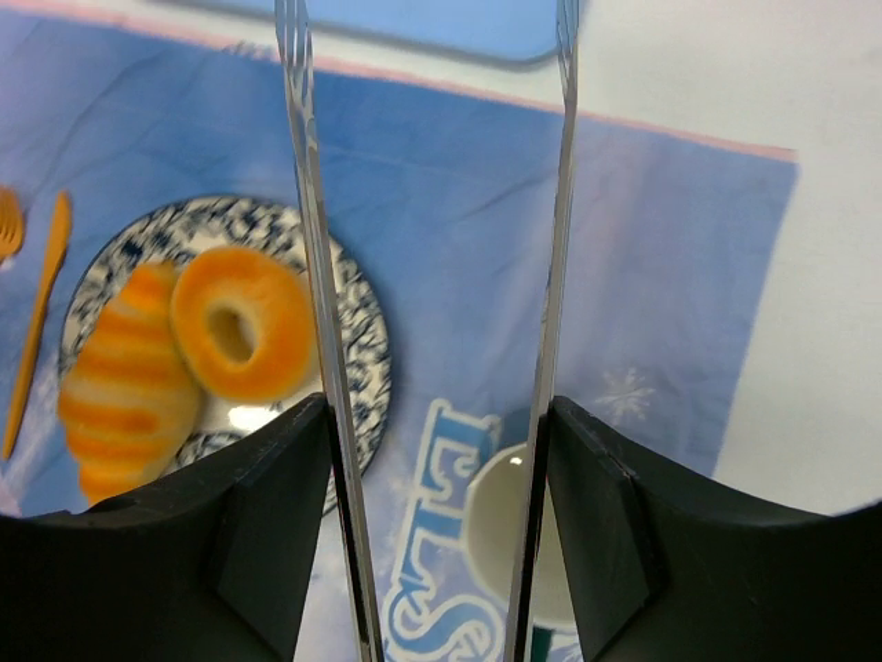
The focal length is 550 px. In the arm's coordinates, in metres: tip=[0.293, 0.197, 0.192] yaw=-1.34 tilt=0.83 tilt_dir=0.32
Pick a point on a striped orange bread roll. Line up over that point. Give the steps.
Striped orange bread roll: pixel (130, 399)
Spot straight below the gripper: (471, 354)
Offset right in the picture ≈ -0.186 m
Offset up in the picture ≈ -0.021 m
Picture right, in the arm's axes = (cos(yaw), sin(yaw)) = (cos(-1.34), sin(-1.34)) = (0.229, -0.973)
Picture up, in the arm's axes = (-sin(yaw), cos(yaw)) = (0.973, 0.229)
Move = offset right × picture right + offset up × picture up = -0.186 × (0.229, -0.973) + (-0.021) × (0.973, 0.229) = (-0.063, 0.176) m
Target = tip + move = (0.293, 0.197) + (-0.063, 0.176) = (0.230, 0.373) m
Distance to move = √((-0.063)² + 0.176²) = 0.187 m
Already lined up (within 0.02 m)? 0.187 ≥ 0.02, so no
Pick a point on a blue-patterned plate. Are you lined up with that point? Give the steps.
Blue-patterned plate: pixel (179, 231)
Spot straight below the gripper: (471, 354)
Offset right in the picture ≈ -0.182 m
Offset up in the picture ≈ 0.078 m
Picture right, in the arm's axes = (cos(yaw), sin(yaw)) = (cos(-1.34), sin(-1.34)) = (0.229, -0.973)
Picture up, in the arm's axes = (-sin(yaw), cos(yaw)) = (0.973, 0.229)
Move = offset right × picture right + offset up × picture up = -0.182 × (0.229, -0.973) + 0.078 × (0.973, 0.229) = (0.034, 0.195) m
Target = tip + move = (0.293, 0.197) + (0.034, 0.195) = (0.327, 0.392) m
Distance to move = √(0.034² + 0.195²) = 0.198 m
Lined up (within 0.02 m)? 0.198 ≥ 0.02, so no
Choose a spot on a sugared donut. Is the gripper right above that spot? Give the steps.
Sugared donut: pixel (243, 327)
Spot straight below the gripper: (471, 354)
Offset right in the picture ≈ -0.130 m
Offset up in the picture ≈ 0.017 m
Picture right, in the arm's axes = (cos(yaw), sin(yaw)) = (cos(-1.34), sin(-1.34)) = (0.229, -0.973)
Picture up, in the arm's axes = (-sin(yaw), cos(yaw)) = (0.973, 0.229)
Move = offset right × picture right + offset up × picture up = -0.130 × (0.229, -0.973) + 0.017 × (0.973, 0.229) = (-0.013, 0.130) m
Target = tip + move = (0.293, 0.197) + (-0.013, 0.130) = (0.280, 0.327) m
Distance to move = √((-0.013)² + 0.130²) = 0.131 m
Lined up (within 0.02 m)? 0.131 ≥ 0.02, so no
